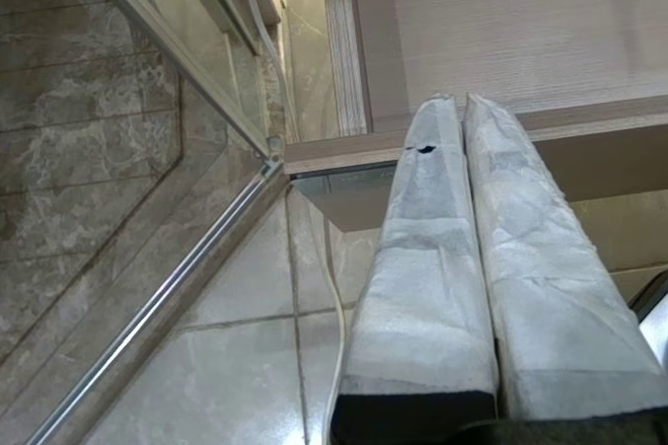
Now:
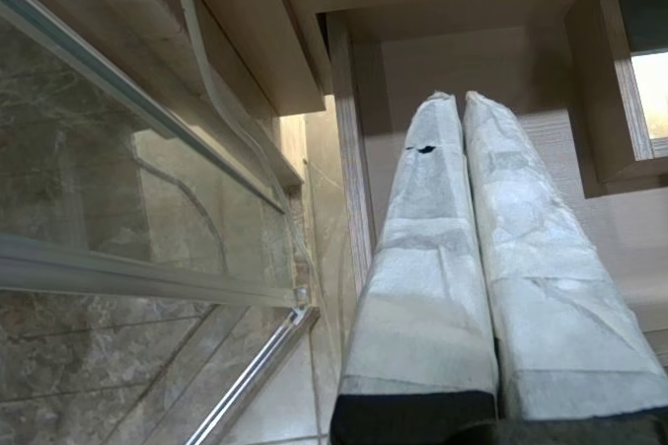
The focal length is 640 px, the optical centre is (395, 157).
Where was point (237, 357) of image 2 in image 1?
[199, 220]
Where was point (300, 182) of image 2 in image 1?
[276, 20]
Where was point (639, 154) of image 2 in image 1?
out of view
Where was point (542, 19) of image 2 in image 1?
out of view
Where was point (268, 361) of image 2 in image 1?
[237, 225]
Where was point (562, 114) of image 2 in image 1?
out of view
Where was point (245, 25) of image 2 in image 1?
out of view
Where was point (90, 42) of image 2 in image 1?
out of view
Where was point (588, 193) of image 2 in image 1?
out of view
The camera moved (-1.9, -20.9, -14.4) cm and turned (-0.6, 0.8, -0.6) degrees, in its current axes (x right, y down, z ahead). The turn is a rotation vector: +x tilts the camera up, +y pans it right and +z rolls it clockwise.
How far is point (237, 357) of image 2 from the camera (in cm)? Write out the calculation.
Match in image 1: (199, 220)
Lens distortion: small
Without the rotation = (199, 220) rotated by (0.6, -0.8, 0.6) degrees = (189, 211)
Parallax in y = 211 − 357 = -146 px
Pixels from centre = 211 − 157 = 54 px
Depth = (focal length × move down − pixels from centre × move ahead) ÷ parallax = (640 × (-20.9) − 54 × (-14.4)) ÷ (-146) = (-13376 − (-777.6)) ÷ (-146) = -12598.4 ÷ (-146) = 86.3 cm
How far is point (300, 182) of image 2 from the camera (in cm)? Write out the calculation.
Match in image 1: (276, 20)
Lens distortion: small
Without the rotation = (276, 20) rotated by (0.6, -0.8, 0.6) degrees = (268, 11)
Parallax in y = 11 − 182 = -171 px
Pixels from centre = 11 − 157 = -146 px
Depth = (focal length × move down − pixels from centre × move ahead) ÷ parallax = (640 × (-20.9) − (-146) × (-14.4)) ÷ (-171) = (-13376 − 2102.4) ÷ (-171) = -15478.4 ÷ (-171) = 90.5 cm
